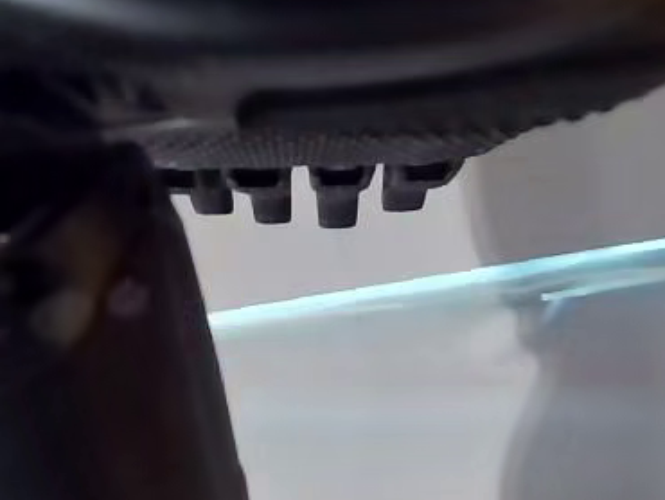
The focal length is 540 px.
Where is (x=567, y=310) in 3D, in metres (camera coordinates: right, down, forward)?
(0.063, 0.016, 0.159)

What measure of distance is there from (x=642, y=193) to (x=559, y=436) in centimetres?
6.7

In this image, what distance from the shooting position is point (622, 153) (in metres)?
0.146

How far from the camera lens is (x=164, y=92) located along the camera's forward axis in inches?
2.00

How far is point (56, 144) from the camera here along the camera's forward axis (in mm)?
49

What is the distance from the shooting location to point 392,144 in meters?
0.066

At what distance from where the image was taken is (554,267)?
15.9 cm

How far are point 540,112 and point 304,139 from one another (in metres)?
0.024

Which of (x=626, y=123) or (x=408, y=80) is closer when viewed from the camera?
(x=408, y=80)

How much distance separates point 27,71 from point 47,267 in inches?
0.71

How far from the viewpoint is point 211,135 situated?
61 mm

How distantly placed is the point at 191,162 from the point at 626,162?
0.381 ft

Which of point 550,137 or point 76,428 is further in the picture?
point 550,137

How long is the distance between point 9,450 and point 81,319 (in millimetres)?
13

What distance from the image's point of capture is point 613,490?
15.4 cm

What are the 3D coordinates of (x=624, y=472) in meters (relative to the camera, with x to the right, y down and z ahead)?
(0.074, 0.057, 0.153)

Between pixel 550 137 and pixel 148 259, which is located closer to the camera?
pixel 148 259

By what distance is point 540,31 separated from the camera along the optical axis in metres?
0.047

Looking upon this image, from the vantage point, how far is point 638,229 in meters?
0.144

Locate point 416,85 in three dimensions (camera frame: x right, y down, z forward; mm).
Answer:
(8, -15, 53)
